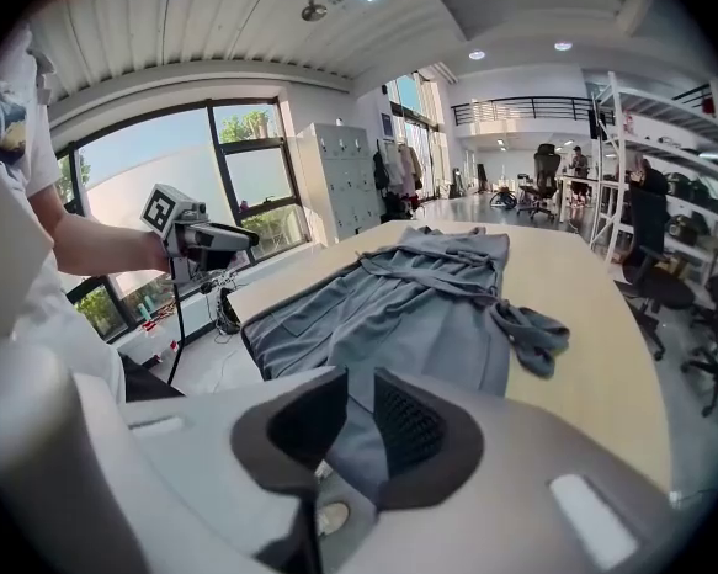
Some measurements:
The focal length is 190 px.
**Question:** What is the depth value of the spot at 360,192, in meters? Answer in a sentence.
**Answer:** In this image, the depth of the spot at 360,192 is roughly 2.340 meters.

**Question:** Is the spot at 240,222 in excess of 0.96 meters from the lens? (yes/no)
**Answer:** Yes

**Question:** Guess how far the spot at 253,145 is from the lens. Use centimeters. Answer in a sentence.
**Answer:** The spot at 253,145 appears at a camera distance of 179.7 centimeters.

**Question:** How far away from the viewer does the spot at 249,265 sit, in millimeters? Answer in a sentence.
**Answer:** The spot at 249,265 is at a depth of 2172 millimeters.

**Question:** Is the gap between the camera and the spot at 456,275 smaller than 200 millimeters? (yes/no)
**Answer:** No

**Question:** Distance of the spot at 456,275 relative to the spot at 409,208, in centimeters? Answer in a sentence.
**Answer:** The spot at 456,275 lies at a distance from the spot at 409,208 of about 349.7 centimeters.

